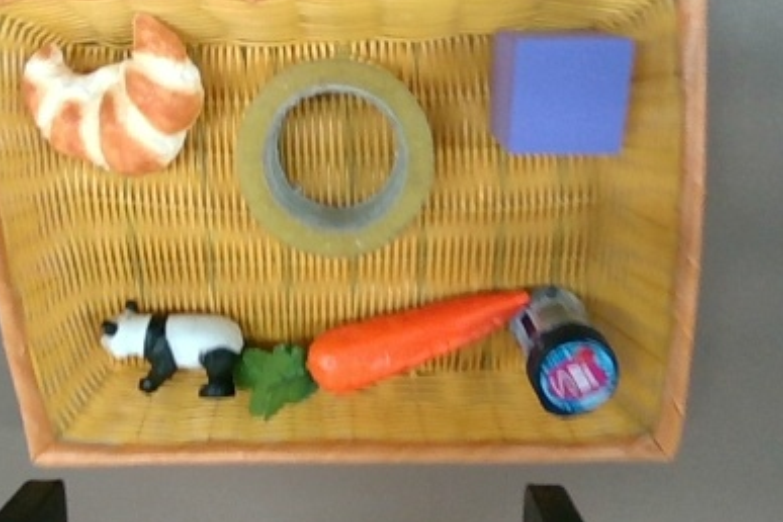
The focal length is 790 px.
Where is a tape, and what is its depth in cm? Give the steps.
Pixel: (330, 231)
Endpoints: (237, 157), (433, 157)
Apparent span = 433 − 237 = 196 px
Physical span ≈ 10.9 cm
Depth = focal length × physical span ÷ apparent span = 790 × 10.9 ÷ 196 = 43.9 cm
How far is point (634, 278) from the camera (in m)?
0.47
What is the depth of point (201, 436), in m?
0.48
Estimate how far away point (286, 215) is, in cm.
44.4
